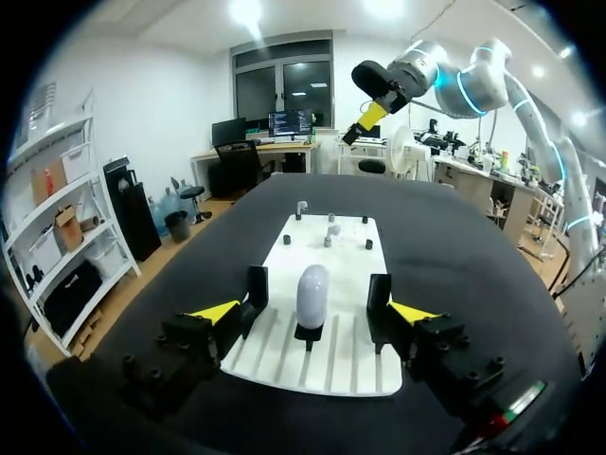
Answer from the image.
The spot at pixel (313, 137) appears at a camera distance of 233 cm.
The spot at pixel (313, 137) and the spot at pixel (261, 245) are 235 cm apart.
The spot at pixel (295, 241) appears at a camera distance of 30 cm.
